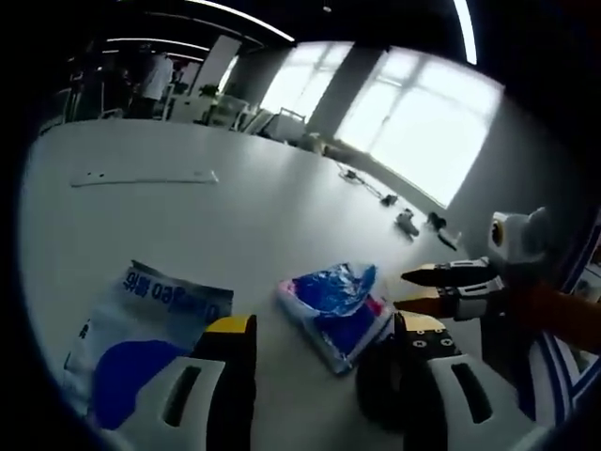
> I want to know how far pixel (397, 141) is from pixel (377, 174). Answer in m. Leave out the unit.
0.5
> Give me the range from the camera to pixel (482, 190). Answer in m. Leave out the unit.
1.5
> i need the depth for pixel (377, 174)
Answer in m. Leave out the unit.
2.2
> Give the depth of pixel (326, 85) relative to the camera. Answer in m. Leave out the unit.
2.6
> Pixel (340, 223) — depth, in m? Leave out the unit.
0.4
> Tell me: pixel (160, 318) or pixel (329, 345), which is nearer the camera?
pixel (160, 318)
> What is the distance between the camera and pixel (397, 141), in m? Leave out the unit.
2.1
